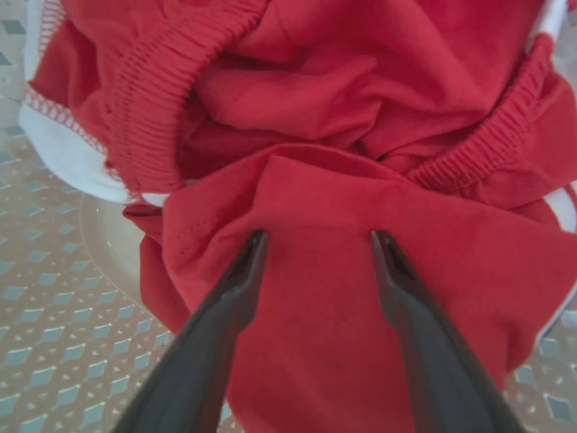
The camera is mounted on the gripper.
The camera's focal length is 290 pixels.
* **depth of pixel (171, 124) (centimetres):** 8.1
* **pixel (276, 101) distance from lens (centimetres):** 8.8
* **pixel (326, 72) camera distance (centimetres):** 8.7
